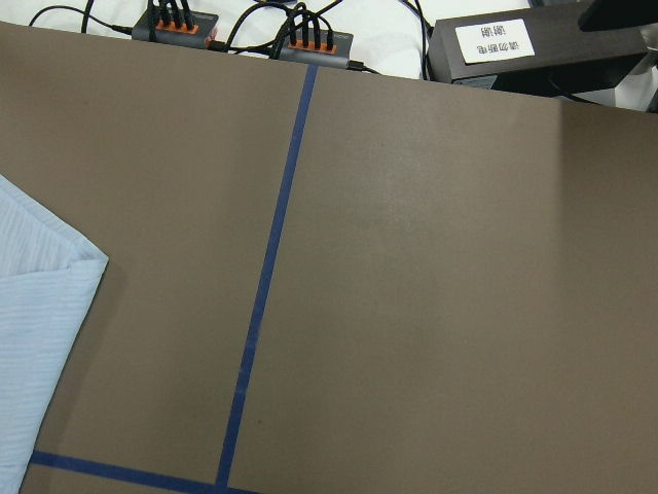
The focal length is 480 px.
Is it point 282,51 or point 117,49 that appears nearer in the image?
point 117,49

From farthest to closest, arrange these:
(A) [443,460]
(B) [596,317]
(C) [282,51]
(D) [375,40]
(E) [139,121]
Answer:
(D) [375,40], (C) [282,51], (E) [139,121], (B) [596,317], (A) [443,460]

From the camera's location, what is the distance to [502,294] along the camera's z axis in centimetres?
42.3

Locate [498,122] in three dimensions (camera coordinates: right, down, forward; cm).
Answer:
(16.6, -12.1, 47.0)

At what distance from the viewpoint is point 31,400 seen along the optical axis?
385 millimetres

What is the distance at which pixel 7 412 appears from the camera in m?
0.387

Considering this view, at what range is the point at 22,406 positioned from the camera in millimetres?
384

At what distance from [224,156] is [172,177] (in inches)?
2.10

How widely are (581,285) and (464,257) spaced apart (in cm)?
10.6

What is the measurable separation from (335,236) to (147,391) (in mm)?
209

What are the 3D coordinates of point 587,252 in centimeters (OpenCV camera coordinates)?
(23.5, 0.7, 43.4)

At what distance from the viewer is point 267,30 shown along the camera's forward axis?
2.019 feet

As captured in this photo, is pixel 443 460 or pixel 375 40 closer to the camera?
pixel 443 460

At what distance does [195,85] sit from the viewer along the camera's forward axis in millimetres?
481

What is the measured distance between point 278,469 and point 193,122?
12.87 inches

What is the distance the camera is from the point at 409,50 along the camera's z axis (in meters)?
0.614

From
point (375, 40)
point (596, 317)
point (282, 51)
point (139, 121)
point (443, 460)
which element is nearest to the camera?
point (443, 460)

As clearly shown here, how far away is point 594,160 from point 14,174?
558 mm

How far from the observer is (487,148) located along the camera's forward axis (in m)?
0.462

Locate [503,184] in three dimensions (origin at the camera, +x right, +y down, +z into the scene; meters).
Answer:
(0.164, -0.058, 0.452)

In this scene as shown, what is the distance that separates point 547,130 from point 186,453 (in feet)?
1.450

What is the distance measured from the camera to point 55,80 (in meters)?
0.483

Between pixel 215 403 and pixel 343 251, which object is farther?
pixel 343 251
